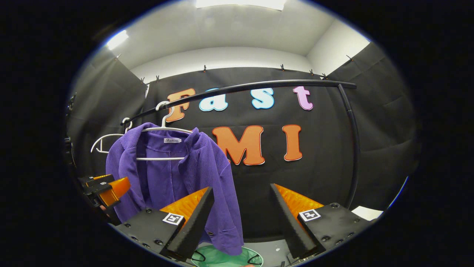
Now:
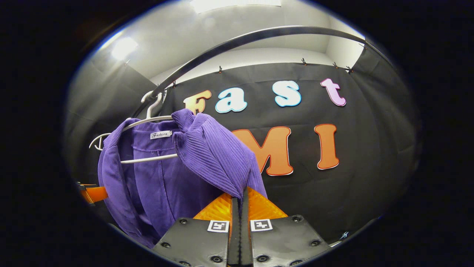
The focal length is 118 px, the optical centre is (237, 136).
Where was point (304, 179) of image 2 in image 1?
[273, 168]
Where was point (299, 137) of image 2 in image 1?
[270, 134]
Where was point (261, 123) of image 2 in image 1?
[239, 122]
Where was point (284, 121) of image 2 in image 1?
[258, 121]
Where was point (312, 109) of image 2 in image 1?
[282, 112]
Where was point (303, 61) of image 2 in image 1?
[282, 66]
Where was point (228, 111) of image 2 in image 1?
[210, 110]
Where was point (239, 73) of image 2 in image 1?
[222, 74]
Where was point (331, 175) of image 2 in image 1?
[295, 165]
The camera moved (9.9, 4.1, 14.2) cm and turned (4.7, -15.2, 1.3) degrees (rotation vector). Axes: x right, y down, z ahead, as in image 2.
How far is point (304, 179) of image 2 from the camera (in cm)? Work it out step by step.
Match in image 1: (273, 168)
Lens distortion: too large to triangulate
Estimated depth ≈ 60.4 cm
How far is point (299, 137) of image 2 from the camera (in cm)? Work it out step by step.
Match in image 1: (270, 134)
Lens distortion: too large to triangulate
Estimated depth ≈ 67.5 cm
